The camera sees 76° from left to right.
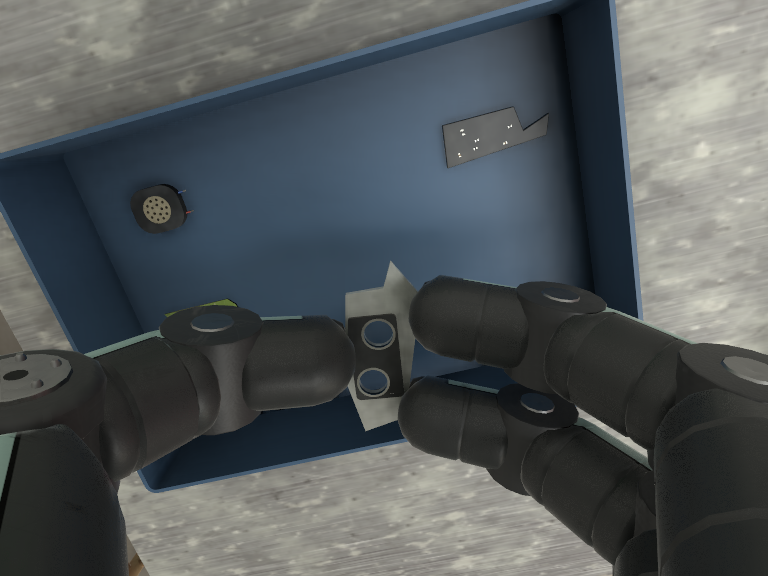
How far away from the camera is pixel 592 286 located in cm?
20.0

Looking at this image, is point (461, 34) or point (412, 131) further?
point (412, 131)

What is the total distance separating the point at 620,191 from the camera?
154 millimetres

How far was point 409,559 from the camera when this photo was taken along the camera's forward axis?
0.254 m

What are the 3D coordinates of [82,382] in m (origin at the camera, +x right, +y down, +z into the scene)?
(-0.054, 0.017, 0.088)

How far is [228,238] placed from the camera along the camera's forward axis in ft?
0.642

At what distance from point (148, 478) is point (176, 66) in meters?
0.154

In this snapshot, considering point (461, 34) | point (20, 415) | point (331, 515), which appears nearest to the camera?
point (20, 415)

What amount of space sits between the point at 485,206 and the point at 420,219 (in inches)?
1.00

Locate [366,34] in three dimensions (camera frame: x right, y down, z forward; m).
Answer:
(-0.006, -0.088, 0.172)

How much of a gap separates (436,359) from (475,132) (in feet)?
0.308

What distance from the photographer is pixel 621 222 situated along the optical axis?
0.520 feet

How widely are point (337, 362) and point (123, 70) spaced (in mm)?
137

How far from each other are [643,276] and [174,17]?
0.658 feet

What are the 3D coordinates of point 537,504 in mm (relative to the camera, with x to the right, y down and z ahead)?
(75, 105, 241)

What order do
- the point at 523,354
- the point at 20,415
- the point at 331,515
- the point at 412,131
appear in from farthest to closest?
the point at 331,515
the point at 412,131
the point at 523,354
the point at 20,415

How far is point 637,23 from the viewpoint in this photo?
16.9 cm

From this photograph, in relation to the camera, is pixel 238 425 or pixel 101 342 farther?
pixel 101 342

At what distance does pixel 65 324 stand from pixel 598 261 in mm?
192

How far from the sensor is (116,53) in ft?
0.573

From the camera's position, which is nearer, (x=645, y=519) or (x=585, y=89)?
(x=645, y=519)

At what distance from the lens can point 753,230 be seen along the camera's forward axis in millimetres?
193

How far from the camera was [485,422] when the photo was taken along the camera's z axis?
0.415 ft
